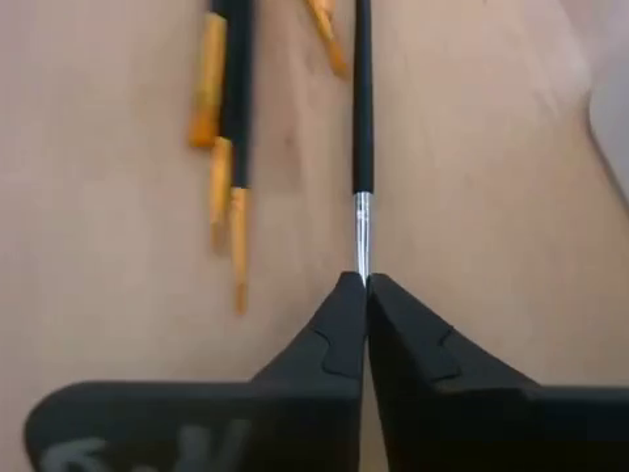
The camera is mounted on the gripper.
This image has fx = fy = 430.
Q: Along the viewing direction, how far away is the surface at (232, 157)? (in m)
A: 0.12 meters
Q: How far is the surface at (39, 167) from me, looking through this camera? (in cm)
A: 12 centimeters
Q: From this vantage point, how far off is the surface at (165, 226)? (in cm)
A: 12 centimeters
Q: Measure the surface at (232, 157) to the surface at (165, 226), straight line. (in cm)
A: 3 centimeters
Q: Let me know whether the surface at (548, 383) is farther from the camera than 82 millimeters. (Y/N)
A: Y
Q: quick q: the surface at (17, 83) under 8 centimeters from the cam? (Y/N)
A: N
